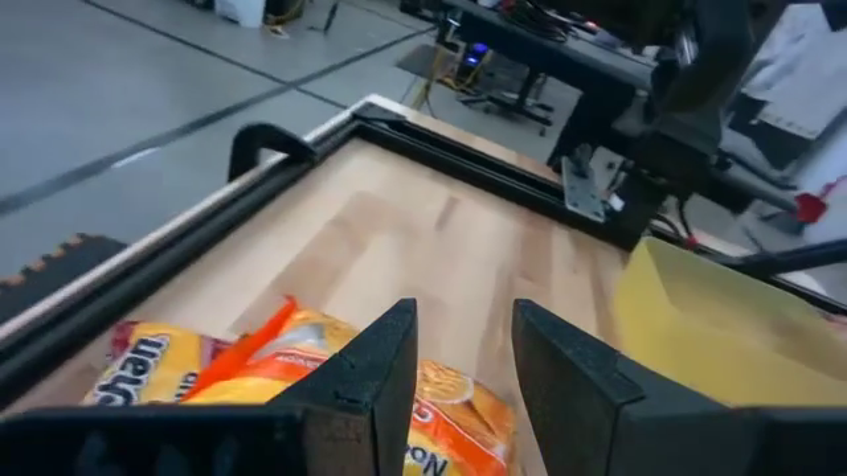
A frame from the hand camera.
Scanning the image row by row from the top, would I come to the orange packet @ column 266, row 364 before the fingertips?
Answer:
No.
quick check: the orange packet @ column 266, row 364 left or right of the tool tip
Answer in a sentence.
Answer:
Relative to the gripper, the orange packet @ column 266, row 364 is on the left.
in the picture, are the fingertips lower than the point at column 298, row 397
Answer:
No.
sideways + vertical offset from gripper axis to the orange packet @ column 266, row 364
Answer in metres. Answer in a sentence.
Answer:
The in-plane displacement from the gripper axis to the orange packet @ column 266, row 364 amounts to 0.078 metres to the left and 0.055 metres down.
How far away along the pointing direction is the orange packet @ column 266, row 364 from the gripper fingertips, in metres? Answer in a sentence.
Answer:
The approach-axis offset between the TCP and the orange packet @ column 266, row 364 is 0.055 metres.
